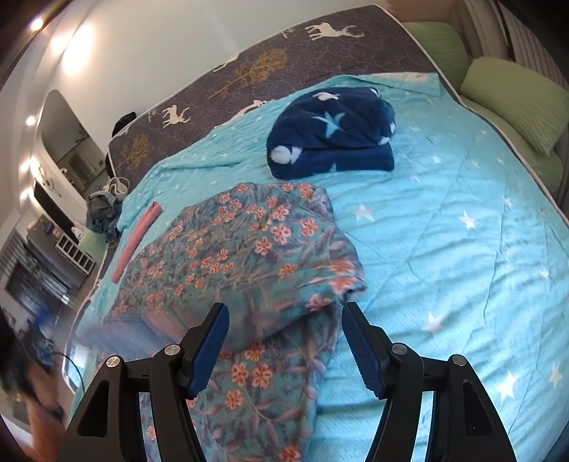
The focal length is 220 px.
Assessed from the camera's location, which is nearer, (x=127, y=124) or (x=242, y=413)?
(x=242, y=413)

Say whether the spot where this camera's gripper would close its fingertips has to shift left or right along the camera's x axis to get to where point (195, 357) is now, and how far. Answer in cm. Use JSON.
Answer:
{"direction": "left", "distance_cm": 3.5}

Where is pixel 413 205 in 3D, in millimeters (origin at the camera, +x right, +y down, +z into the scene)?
(150, -52, 223)

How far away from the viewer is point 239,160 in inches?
26.66

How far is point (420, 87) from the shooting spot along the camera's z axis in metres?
0.477

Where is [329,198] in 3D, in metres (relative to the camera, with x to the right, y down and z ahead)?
(0.053, -0.063, 0.266)

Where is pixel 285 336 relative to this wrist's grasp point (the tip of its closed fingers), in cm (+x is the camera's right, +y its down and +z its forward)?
(-0.2, 3.2, 3.3)

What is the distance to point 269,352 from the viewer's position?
15.9cm

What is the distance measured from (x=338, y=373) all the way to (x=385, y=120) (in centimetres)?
27.5

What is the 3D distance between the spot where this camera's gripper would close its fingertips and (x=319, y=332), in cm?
3.9

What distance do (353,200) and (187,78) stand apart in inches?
53.36

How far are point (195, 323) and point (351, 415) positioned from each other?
0.176 m

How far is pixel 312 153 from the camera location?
28.9 centimetres

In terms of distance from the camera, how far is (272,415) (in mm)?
122

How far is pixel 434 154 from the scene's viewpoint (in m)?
0.289

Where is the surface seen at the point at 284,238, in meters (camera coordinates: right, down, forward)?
(-0.002, -0.011, 0.232)

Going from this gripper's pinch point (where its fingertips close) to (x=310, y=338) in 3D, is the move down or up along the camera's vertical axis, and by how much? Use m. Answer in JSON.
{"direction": "down", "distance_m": 0.029}

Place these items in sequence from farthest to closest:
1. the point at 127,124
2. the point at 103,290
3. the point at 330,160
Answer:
the point at 127,124, the point at 103,290, the point at 330,160

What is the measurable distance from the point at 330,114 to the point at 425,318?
0.876 feet

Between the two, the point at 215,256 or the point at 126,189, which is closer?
the point at 215,256

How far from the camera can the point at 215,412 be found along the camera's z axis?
13.7 cm

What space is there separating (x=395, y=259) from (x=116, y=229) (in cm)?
138.2

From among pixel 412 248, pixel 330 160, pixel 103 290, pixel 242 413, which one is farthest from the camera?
pixel 103 290

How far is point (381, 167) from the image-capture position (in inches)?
10.76

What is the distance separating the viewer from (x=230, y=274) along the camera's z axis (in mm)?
236

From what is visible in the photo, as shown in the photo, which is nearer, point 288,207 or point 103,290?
point 288,207

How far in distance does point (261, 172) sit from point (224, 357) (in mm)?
327
